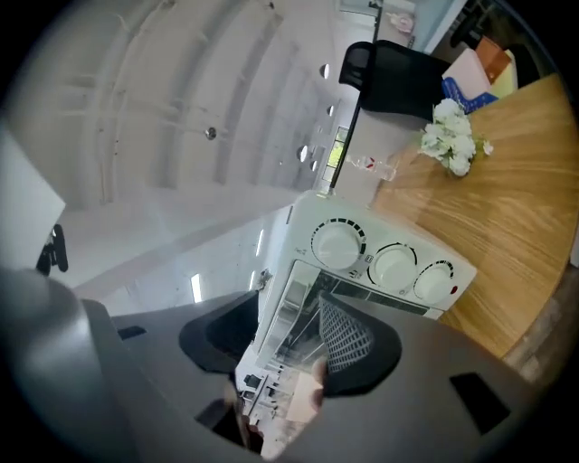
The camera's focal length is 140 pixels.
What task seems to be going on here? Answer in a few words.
Reaching toward a toaster oven
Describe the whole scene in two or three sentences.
A gripper with black fingertips is in front of a white toaster oven with three round knobs, which sits on a wooden table. White flowers and some colourful boxes or packages are also on the table, with a black chair nearby. The view is tilted, and a white ceiling with lights fills much of the left side.
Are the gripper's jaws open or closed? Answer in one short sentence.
The gripper's jaws are open.
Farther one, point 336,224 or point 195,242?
Point 195,242.
